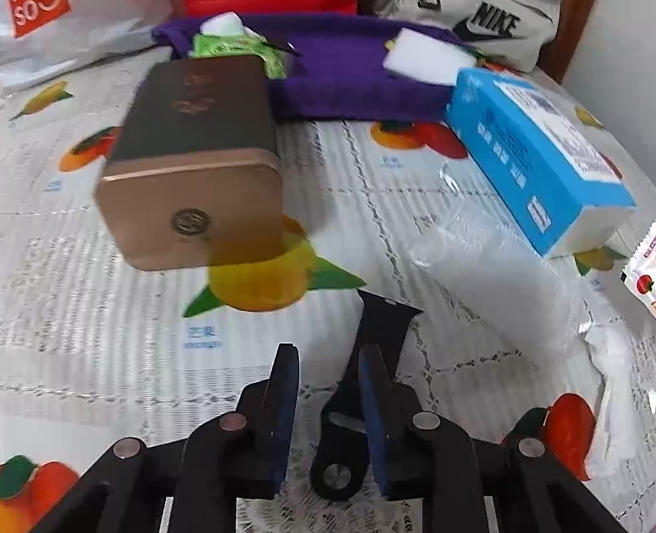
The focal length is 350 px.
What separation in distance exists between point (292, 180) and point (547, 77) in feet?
1.980

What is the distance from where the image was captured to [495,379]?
151mm

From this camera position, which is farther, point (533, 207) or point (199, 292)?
point (533, 207)

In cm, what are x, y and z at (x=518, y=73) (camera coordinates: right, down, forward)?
(31.2, -31.5, 44.6)

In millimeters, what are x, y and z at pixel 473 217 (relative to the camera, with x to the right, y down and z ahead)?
(96, -33, 215)

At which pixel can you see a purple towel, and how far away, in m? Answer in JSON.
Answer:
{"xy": [351, 82], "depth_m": 0.232}

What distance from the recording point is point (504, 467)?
0.210 ft

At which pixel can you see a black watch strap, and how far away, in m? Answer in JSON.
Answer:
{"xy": [382, 327], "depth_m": 0.161}

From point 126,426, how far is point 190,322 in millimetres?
57

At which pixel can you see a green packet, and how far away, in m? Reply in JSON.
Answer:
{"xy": [234, 48], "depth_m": 0.228}

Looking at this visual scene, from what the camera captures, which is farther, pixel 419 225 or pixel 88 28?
pixel 88 28

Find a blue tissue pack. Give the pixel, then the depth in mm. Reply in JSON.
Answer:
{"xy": [533, 156], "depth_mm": 189}

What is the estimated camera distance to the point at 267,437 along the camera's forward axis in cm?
7.5

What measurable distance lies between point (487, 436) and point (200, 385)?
12.9 centimetres

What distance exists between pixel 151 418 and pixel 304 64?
330 mm

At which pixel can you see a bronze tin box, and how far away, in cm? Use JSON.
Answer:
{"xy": [192, 173], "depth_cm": 12.4}

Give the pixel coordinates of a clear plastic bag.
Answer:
[499, 275]

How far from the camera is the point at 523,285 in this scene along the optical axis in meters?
0.186

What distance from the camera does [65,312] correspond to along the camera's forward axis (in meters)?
0.140

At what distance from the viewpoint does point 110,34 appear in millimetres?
275

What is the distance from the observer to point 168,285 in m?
0.159

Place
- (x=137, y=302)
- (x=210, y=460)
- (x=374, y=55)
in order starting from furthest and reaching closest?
(x=374, y=55) > (x=137, y=302) > (x=210, y=460)

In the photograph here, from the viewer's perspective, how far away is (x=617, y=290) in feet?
0.644
